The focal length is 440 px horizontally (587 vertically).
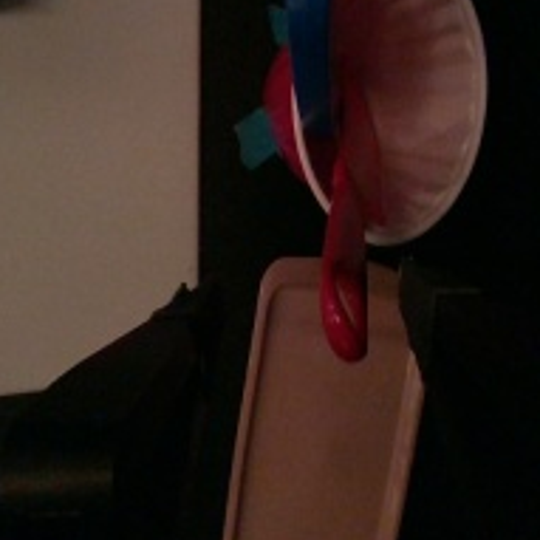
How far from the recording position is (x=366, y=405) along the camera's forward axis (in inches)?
13.86

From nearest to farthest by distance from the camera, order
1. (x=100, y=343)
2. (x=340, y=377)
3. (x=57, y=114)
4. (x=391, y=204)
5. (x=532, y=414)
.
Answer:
(x=532, y=414) < (x=391, y=204) < (x=57, y=114) < (x=100, y=343) < (x=340, y=377)

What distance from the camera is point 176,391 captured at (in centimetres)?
10.0

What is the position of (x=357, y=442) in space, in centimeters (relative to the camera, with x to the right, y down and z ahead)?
(7.0, 10.3, 35.6)

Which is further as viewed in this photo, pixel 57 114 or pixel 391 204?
pixel 57 114

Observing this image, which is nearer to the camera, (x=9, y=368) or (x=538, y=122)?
(x=9, y=368)

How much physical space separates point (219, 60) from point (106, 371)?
0.211 meters

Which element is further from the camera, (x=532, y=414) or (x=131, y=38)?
(x=131, y=38)

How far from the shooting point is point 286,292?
1.013 feet

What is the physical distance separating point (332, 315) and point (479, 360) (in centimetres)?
5.1

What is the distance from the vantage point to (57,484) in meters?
0.072

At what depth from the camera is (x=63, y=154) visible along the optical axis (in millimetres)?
248

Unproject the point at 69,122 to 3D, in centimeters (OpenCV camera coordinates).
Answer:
(-11.1, -6.1, 24.7)

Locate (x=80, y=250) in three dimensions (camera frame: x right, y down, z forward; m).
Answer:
(-0.109, -0.009, 0.260)

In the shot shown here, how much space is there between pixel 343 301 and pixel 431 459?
11.85 inches

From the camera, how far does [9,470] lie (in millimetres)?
72

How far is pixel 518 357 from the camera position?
0.084 metres

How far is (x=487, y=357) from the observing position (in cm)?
9.1

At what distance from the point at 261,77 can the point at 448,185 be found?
137mm

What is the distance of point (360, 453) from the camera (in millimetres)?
359

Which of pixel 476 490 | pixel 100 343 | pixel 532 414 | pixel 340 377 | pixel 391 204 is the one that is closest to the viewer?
pixel 532 414

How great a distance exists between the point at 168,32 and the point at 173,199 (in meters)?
0.074

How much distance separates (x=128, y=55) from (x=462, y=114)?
182 mm
